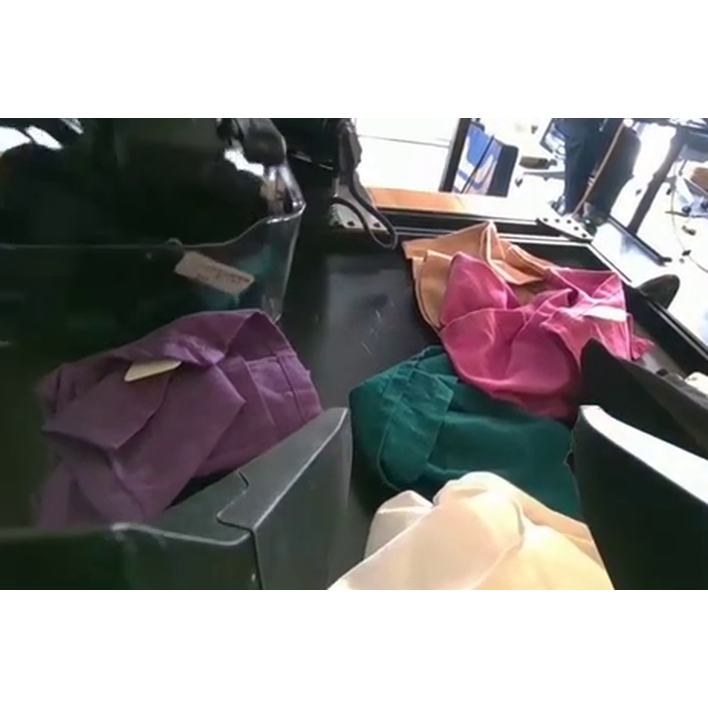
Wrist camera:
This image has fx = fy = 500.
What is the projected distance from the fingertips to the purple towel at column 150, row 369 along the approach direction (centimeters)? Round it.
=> about 17 cm
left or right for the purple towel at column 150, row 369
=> left
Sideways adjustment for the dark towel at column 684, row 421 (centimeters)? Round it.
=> 15 cm right
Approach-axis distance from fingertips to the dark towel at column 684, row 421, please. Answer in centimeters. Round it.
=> about 17 cm
